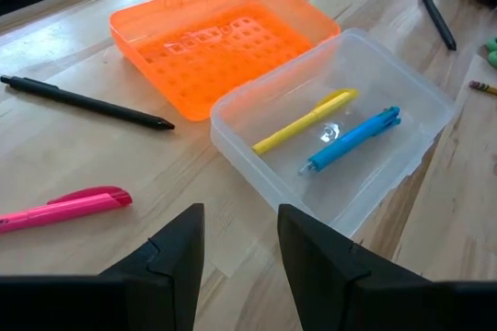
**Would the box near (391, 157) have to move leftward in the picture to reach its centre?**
Yes.

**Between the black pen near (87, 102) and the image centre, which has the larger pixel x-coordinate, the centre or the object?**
The centre.

